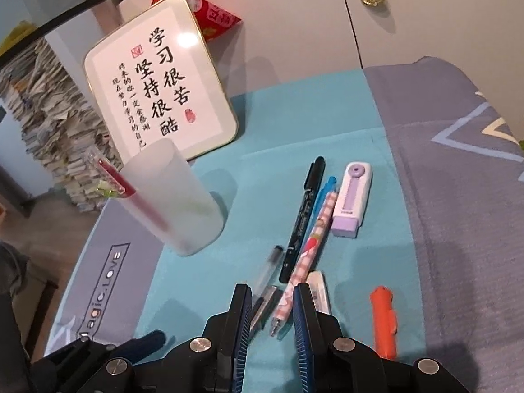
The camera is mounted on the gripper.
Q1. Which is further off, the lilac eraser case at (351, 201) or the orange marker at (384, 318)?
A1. I think the lilac eraser case.

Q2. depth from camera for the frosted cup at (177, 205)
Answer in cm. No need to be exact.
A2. Close to 23 cm.

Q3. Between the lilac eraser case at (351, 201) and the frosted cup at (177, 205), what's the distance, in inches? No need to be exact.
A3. 6 in or so.

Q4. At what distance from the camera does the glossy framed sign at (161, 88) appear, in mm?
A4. 337 mm, roughly.

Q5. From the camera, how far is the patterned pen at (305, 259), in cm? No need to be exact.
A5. Maybe 21 cm.

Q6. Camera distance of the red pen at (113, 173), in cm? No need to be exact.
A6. Estimated at 18 cm.

